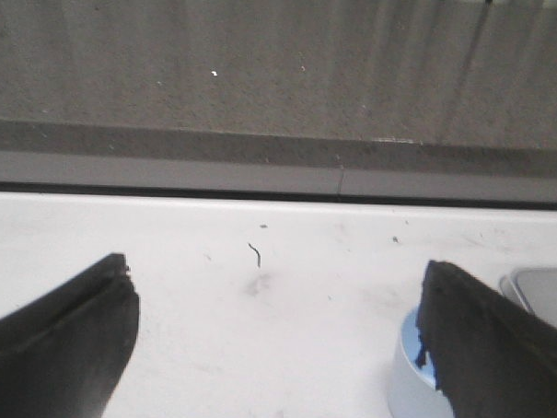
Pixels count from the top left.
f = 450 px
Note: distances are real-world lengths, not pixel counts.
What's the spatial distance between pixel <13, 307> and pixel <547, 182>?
The Euclidean distance from pixel <13, 307> to pixel <547, 182> measures 57.6 centimetres.

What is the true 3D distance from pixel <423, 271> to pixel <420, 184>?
A straight line from pixel <423, 271> to pixel <420, 184> would be 11.4 centimetres long.

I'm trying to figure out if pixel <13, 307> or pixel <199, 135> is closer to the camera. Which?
Between pixel <199, 135> and pixel <13, 307>, the nearer to the camera turns out to be pixel <13, 307>.

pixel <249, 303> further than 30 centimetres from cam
yes

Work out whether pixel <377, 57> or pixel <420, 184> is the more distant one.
From the camera's viewpoint, the farther of pixel <377, 57> and pixel <420, 184> is pixel <377, 57>.

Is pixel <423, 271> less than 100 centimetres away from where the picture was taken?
yes

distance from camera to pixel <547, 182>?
The depth of pixel <547, 182> is 53.4 centimetres.

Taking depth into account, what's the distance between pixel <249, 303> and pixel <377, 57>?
The direct distance between pixel <249, 303> and pixel <377, 57> works out to 44.1 centimetres.

